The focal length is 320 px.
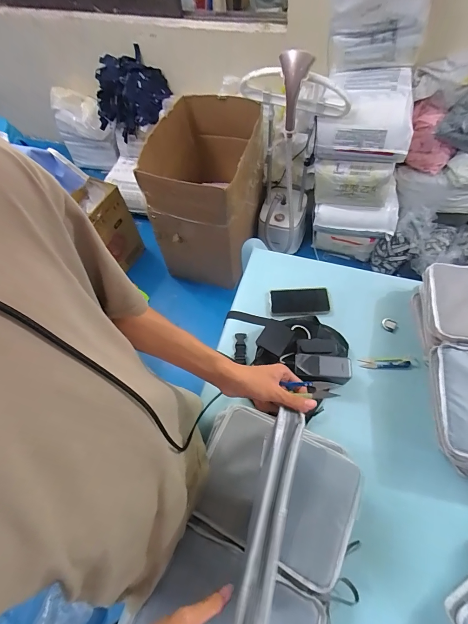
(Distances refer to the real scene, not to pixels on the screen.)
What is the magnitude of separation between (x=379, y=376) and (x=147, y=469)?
606 mm

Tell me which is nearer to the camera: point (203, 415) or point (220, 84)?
point (203, 415)

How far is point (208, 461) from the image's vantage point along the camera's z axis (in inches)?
25.15

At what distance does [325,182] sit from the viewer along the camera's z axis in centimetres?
145.4

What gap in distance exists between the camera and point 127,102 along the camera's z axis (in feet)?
5.635

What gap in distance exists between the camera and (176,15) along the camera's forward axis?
5.148ft

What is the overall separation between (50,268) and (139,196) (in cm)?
182.4

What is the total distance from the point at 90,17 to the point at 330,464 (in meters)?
2.260

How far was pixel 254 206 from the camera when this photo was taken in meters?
1.575

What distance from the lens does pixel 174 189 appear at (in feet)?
4.058

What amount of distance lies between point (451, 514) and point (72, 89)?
2488mm

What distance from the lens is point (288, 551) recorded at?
1.853 ft

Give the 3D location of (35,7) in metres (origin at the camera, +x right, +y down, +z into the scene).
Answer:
(-1.058, -1.620, 1.712)

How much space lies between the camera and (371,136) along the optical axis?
1.265 meters

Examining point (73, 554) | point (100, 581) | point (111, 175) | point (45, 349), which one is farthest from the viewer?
point (111, 175)

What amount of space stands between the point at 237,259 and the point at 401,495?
1138 mm

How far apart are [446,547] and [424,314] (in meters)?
0.469

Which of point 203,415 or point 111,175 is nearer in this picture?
point 203,415

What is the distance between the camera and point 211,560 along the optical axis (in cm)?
56.0

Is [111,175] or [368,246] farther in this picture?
[111,175]

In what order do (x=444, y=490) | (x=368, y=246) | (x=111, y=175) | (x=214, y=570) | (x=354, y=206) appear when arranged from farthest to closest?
(x=111, y=175), (x=368, y=246), (x=354, y=206), (x=444, y=490), (x=214, y=570)

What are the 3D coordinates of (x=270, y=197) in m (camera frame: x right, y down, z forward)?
(0.196, -0.620, 1.747)

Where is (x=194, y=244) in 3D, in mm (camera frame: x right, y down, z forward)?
(-191, -323, 1546)
